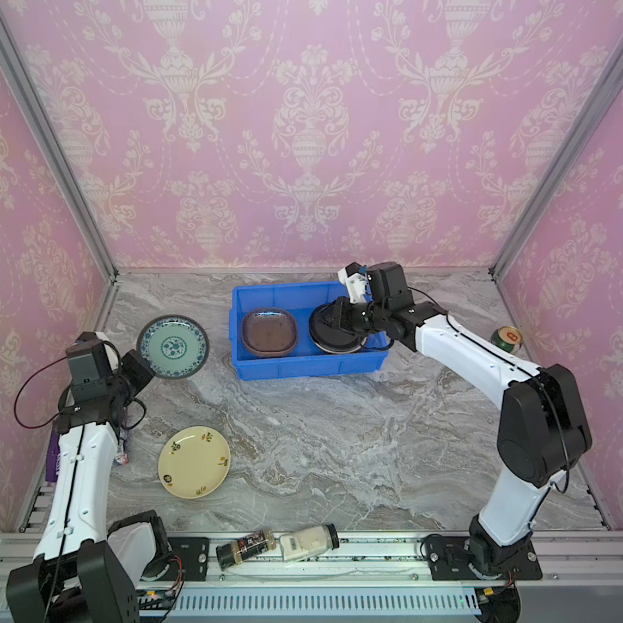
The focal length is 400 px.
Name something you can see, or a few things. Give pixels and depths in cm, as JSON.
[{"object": "yellow floral plate", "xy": [194, 461], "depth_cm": 86.8}, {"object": "smoky glass plate", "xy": [266, 332], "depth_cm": 105.9}, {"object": "dark spice grinder bottle", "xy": [228, 555], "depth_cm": 73.1}, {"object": "white bottle black cap", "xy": [310, 542], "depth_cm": 74.6}, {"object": "green drink can", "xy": [511, 339], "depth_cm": 93.8}]
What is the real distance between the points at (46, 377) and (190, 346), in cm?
37.0
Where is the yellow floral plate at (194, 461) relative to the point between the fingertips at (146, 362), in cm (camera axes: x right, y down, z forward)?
9.3, 21.5, 2.4
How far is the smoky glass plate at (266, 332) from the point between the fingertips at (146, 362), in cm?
32.7
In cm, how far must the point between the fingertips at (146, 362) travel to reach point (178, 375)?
7.1
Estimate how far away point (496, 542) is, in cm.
63.7
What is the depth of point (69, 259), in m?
1.060
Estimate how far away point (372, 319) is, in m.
0.775
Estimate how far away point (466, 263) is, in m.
1.271
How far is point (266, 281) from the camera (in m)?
1.214
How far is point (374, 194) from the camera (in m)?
1.066
